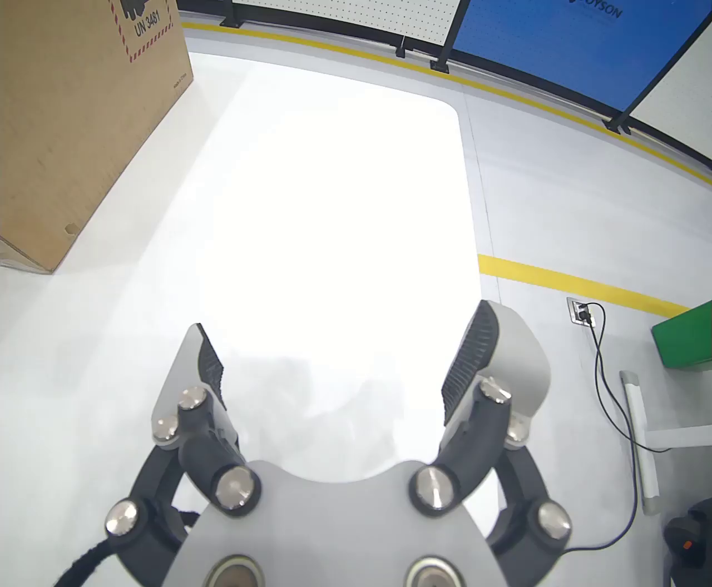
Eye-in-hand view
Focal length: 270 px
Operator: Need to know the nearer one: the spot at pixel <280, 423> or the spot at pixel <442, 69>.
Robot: spot at pixel <280, 423>
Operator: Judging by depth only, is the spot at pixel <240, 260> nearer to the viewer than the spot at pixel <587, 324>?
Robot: yes
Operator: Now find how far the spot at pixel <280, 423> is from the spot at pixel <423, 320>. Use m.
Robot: 0.140
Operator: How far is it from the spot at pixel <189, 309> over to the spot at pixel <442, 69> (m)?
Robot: 2.454
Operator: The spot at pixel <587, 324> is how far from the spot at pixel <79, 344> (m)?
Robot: 1.461
